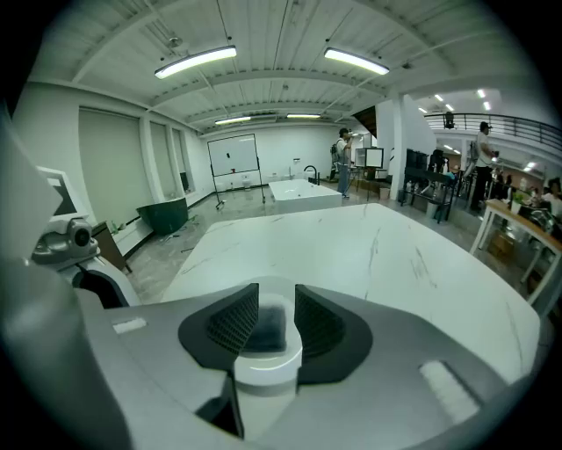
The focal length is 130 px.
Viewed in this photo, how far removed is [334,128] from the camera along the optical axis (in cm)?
502.3

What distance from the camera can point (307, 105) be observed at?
349.8 centimetres

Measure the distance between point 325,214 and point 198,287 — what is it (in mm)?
432

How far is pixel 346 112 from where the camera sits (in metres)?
3.87

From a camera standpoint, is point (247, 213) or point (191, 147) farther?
point (191, 147)

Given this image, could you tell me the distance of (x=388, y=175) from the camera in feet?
10.95

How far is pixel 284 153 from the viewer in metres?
5.22

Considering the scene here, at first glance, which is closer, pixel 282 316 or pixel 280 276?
pixel 282 316

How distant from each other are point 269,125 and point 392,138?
14.321 feet

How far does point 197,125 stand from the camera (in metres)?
3.88

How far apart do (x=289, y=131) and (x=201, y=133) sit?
3697mm

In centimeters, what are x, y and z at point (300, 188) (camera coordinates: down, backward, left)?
(-63.0, -251.1, -39.8)

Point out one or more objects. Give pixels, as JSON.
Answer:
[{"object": "hall", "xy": [343, 158]}, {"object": "plate", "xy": [262, 359]}]

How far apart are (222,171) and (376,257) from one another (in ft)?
12.31

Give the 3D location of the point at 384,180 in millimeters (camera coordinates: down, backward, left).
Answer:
(-1301, -3535, -3352)

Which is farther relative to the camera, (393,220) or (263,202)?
(263,202)

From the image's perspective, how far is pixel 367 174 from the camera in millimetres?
3950

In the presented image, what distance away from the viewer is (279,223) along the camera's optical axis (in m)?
0.43
